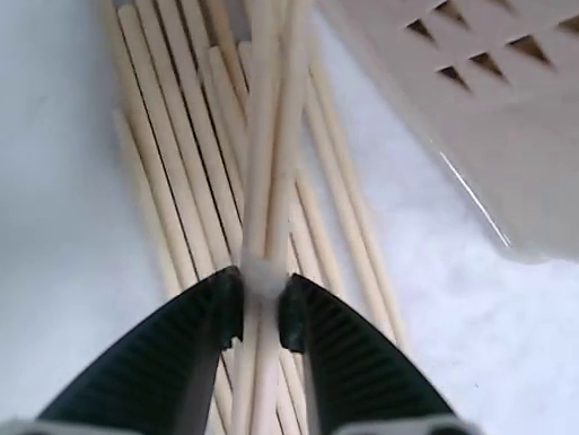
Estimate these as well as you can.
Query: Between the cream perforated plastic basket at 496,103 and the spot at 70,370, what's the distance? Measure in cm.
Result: 14.4 centimetres
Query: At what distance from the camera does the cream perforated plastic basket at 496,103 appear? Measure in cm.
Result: 13.3 centimetres
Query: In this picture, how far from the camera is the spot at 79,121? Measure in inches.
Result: 5.9 inches
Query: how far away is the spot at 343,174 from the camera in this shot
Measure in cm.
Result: 16.8 centimetres
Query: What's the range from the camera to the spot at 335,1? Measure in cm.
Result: 15.7 centimetres
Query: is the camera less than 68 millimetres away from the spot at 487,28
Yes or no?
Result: no
